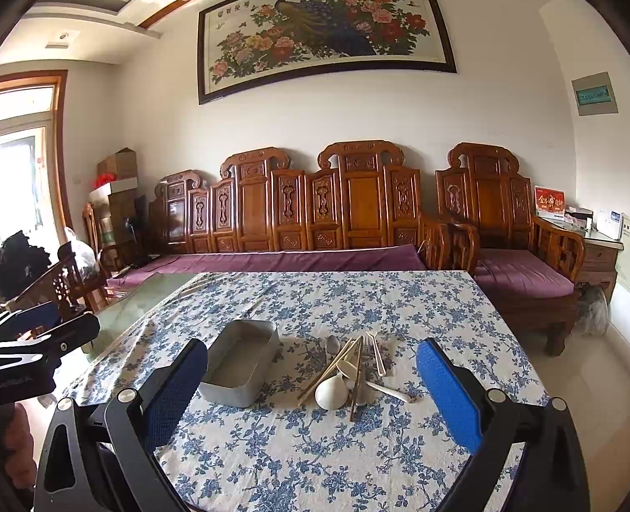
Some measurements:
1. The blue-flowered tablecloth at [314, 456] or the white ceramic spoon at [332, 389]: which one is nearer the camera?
blue-flowered tablecloth
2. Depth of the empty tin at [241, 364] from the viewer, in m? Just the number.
0.486
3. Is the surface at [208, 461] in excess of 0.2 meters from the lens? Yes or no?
Yes.
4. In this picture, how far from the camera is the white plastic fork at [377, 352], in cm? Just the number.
48.8
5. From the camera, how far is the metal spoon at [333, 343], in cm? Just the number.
52.9
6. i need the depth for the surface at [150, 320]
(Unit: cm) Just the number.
65.3
